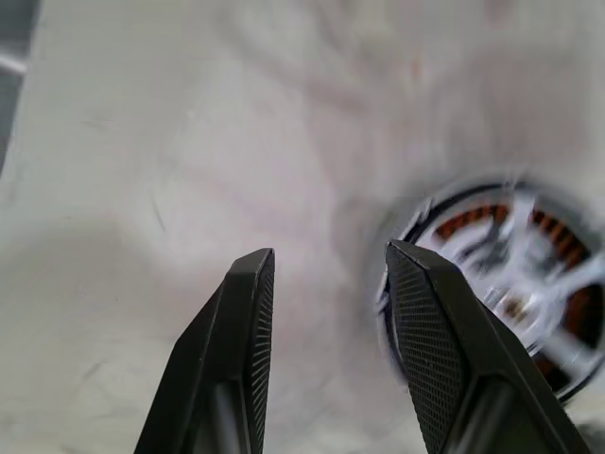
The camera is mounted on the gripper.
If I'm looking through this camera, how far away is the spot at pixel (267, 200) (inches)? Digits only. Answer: 6.5
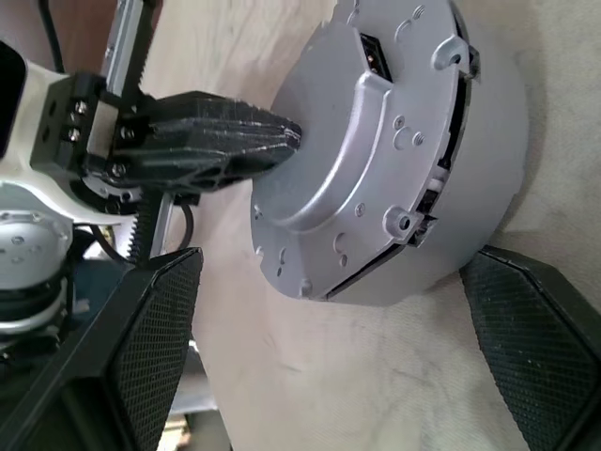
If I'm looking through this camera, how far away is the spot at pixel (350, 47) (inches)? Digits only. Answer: 3.5
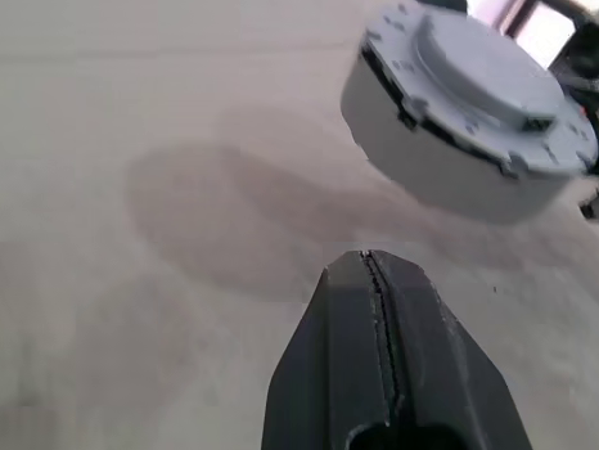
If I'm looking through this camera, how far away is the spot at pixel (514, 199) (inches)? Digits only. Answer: 6.3
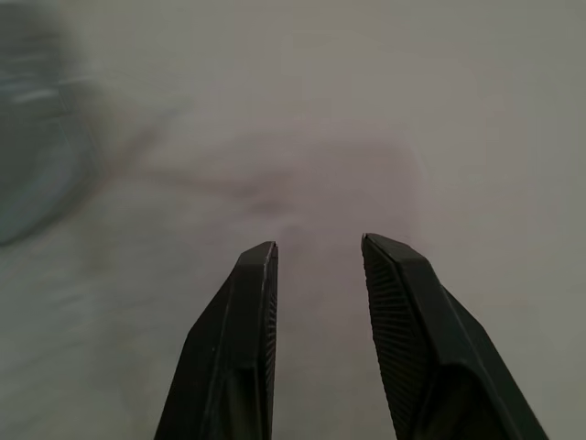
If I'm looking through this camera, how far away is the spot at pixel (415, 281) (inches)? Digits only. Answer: 2.7
